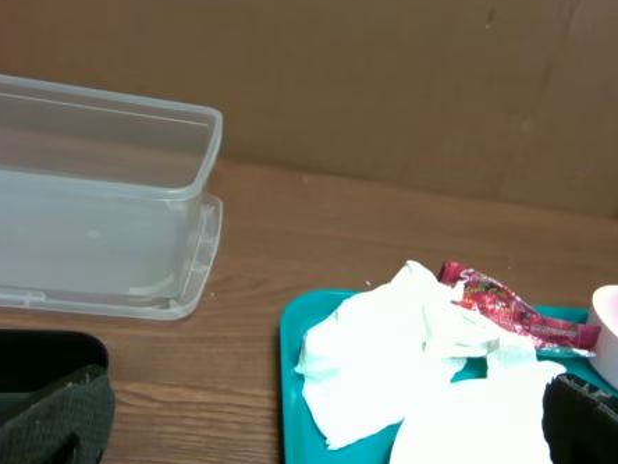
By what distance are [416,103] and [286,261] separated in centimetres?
28.9

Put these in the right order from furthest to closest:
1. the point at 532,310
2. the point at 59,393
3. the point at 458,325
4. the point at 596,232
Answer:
the point at 596,232 → the point at 532,310 → the point at 458,325 → the point at 59,393

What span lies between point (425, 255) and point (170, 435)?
31.3cm

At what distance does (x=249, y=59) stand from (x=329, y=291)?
12.64 inches

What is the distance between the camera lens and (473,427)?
289 millimetres

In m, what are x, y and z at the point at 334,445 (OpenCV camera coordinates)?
(0.015, 0.126, 0.266)

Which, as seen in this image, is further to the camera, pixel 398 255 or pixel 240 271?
pixel 398 255

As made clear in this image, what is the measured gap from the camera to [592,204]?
0.669 metres

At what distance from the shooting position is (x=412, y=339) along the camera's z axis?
33.6 centimetres

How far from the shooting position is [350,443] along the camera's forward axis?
0.885 feet

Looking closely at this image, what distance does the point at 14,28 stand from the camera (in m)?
0.536

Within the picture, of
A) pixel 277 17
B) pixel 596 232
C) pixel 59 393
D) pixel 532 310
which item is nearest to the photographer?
pixel 59 393

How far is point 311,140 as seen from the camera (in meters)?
0.599

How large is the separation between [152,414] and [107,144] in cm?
29.1

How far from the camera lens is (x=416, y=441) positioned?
0.270 meters

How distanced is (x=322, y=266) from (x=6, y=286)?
9.81 inches

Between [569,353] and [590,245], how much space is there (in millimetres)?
286

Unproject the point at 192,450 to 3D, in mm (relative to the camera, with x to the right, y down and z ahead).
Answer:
(-65, 123, 256)

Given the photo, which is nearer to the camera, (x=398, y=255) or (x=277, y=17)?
(x=398, y=255)

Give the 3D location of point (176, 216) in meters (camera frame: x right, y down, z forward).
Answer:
(-0.086, -0.010, 0.298)

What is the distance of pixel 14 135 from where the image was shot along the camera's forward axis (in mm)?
450

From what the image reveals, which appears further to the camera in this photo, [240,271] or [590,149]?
[590,149]

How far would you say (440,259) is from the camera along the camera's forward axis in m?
0.478
